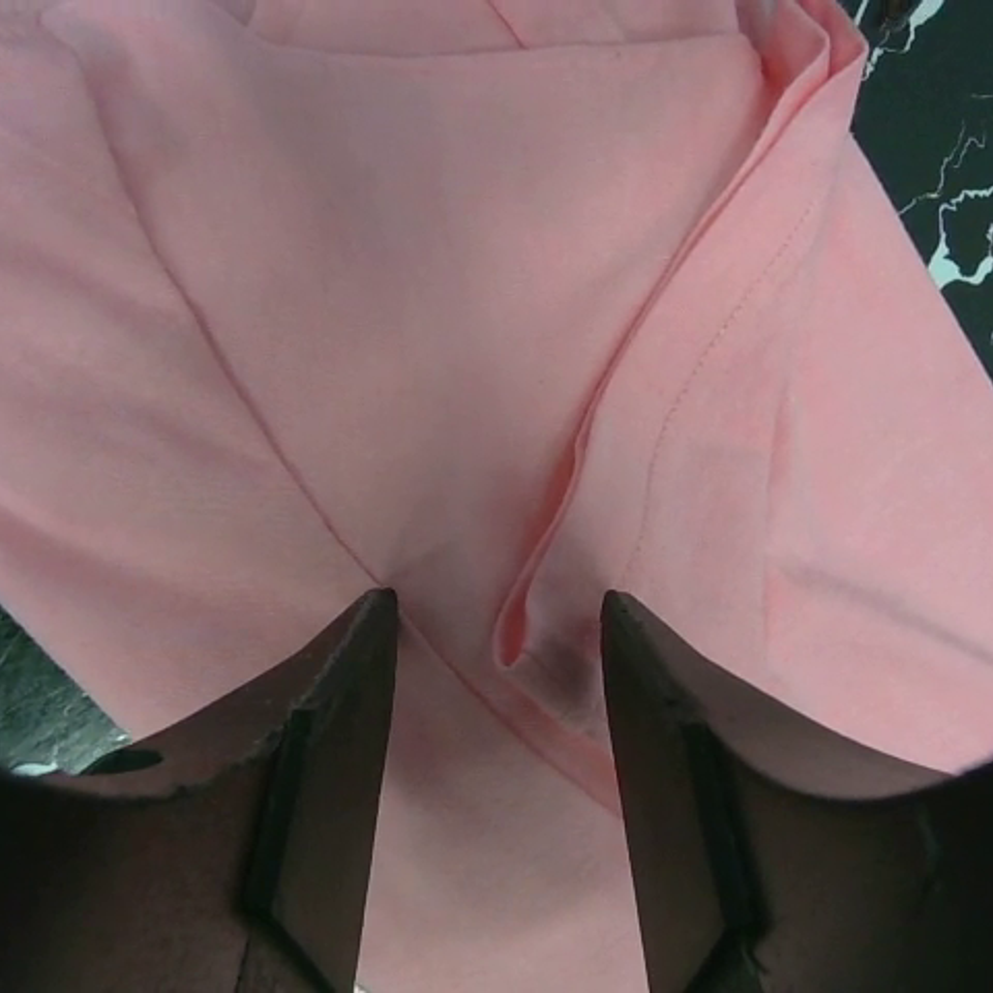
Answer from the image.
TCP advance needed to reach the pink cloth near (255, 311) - 3.7 centimeters.
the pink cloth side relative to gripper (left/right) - Left.
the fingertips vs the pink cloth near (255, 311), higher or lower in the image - Lower.
